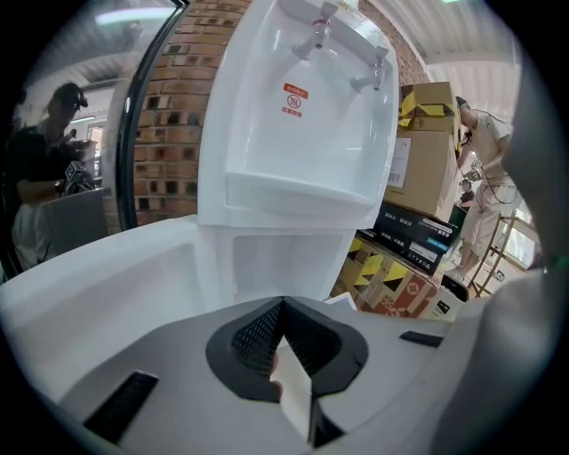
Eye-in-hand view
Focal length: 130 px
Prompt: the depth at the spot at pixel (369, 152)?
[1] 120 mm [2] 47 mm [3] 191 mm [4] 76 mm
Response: 3

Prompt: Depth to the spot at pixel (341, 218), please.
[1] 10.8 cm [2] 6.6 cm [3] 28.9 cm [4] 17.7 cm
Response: 4

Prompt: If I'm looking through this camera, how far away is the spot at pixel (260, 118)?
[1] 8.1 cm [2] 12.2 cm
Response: 2

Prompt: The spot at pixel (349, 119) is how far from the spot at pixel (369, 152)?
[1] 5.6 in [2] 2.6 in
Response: 2

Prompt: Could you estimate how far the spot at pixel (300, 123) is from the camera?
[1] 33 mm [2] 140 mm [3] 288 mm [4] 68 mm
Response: 2

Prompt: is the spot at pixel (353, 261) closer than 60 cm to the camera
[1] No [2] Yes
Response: 2

